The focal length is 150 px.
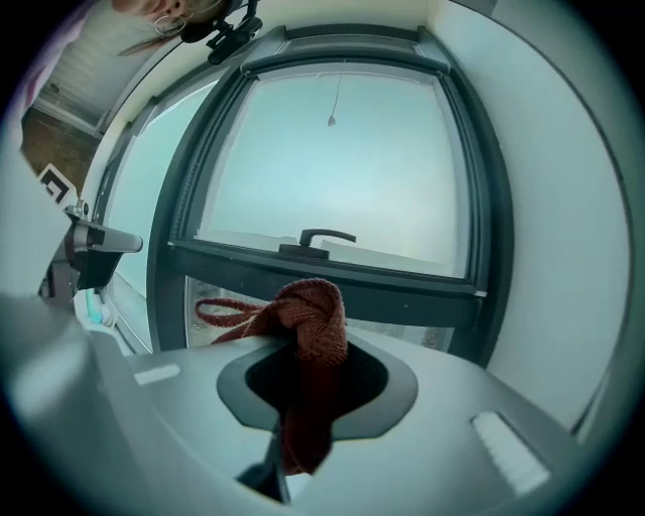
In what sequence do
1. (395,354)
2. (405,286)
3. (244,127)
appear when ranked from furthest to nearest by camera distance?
(244,127) > (405,286) > (395,354)

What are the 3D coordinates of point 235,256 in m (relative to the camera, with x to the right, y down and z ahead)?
(-0.194, 0.009, 0.314)

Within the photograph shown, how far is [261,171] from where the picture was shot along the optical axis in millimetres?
403

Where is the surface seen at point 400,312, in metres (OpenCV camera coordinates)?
(0.156, 0.120, 0.272)

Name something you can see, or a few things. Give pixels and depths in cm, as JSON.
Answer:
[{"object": "cloth", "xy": [308, 332], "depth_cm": 7.4}]

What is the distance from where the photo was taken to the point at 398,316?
0.273m

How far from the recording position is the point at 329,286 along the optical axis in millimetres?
80

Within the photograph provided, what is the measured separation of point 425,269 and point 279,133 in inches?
22.78

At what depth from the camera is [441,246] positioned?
1.081ft

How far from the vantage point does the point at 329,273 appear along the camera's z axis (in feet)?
0.930

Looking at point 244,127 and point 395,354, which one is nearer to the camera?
point 395,354

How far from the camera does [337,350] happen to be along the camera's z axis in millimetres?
71

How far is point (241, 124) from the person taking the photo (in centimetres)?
43.0

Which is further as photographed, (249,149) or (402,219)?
(249,149)

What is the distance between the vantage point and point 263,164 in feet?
1.324

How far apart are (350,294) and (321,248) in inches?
5.21

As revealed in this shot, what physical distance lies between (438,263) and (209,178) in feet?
2.420

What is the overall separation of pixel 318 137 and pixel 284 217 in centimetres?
26.0
